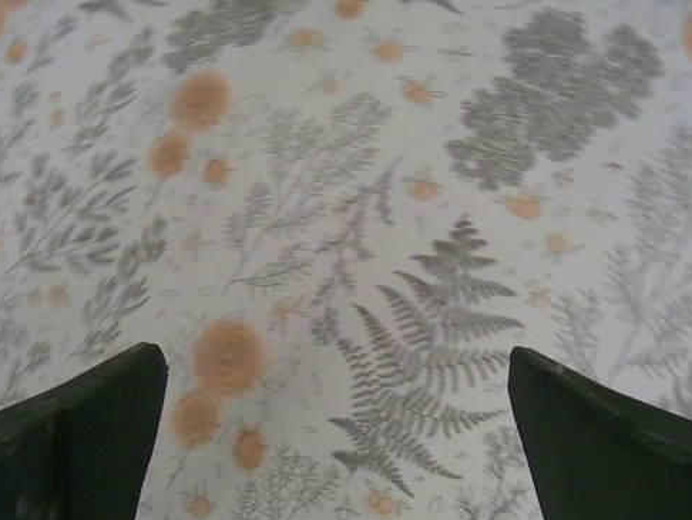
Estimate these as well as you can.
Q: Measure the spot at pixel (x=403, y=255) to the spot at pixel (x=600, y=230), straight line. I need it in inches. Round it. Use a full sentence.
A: In the real scene, the spot at pixel (x=403, y=255) and the spot at pixel (x=600, y=230) are separated by 4 inches, point to point.
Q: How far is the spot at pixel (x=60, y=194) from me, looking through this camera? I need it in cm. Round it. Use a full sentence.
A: Along the camera's viewing axis, the spot at pixel (x=60, y=194) is 38 centimetres out.
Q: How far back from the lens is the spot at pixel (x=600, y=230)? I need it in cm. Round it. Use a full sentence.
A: The spot at pixel (x=600, y=230) is at a depth of 31 centimetres.
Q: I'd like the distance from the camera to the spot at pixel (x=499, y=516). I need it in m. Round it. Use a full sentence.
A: From the lens, the spot at pixel (x=499, y=516) is about 0.29 metres away.
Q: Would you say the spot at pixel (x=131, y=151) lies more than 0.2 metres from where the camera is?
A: Yes
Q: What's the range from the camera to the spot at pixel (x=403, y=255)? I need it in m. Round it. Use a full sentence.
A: The spot at pixel (x=403, y=255) lies at roughly 0.33 metres from the camera.
